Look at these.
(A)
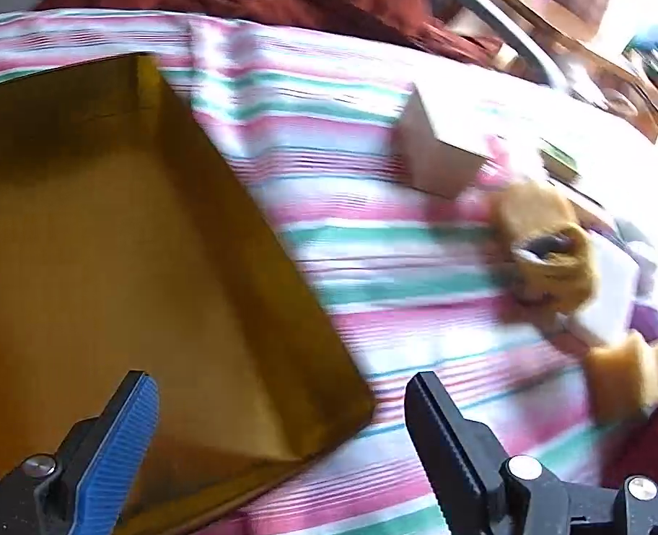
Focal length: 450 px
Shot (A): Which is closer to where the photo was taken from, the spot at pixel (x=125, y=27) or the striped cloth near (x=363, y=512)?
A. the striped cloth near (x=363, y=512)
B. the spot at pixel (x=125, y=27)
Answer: A
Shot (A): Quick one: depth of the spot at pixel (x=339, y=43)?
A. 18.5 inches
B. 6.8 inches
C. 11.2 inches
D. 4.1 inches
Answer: A
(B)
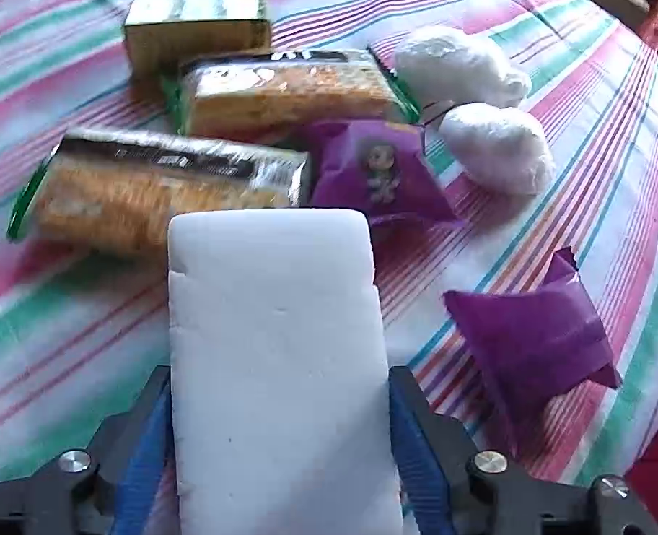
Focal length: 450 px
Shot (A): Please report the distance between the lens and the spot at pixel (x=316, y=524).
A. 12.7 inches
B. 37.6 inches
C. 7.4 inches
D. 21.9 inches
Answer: C
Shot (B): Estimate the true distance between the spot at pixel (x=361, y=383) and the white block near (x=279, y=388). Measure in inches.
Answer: 0.8 inches.
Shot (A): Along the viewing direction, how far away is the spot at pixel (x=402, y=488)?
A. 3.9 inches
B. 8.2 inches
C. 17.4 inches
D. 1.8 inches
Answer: B
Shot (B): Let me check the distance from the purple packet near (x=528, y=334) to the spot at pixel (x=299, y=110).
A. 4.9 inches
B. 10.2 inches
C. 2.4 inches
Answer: A
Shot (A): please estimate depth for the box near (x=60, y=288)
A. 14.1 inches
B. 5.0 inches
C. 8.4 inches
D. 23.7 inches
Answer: C
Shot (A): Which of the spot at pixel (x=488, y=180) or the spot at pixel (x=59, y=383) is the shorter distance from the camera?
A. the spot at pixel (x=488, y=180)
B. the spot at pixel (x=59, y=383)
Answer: B
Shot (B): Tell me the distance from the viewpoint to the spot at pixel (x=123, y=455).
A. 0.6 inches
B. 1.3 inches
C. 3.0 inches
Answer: C
